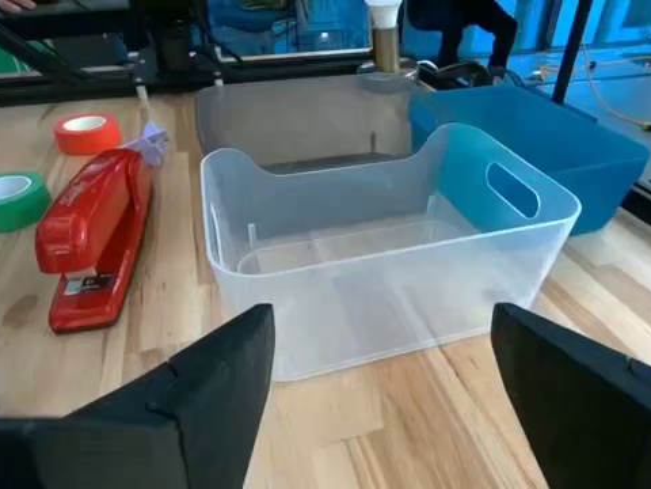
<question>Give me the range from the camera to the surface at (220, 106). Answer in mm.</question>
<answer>The depth is 404 millimeters.</answer>
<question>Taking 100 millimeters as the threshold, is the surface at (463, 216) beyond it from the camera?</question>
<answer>yes</answer>
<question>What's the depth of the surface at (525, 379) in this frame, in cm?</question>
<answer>Roughly 8.7 centimeters.</answer>
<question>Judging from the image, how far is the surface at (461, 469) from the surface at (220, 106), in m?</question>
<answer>0.347 meters</answer>
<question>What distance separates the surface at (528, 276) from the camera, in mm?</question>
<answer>The camera is 239 millimeters from the surface at (528, 276).</answer>
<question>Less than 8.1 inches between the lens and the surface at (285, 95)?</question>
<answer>no</answer>
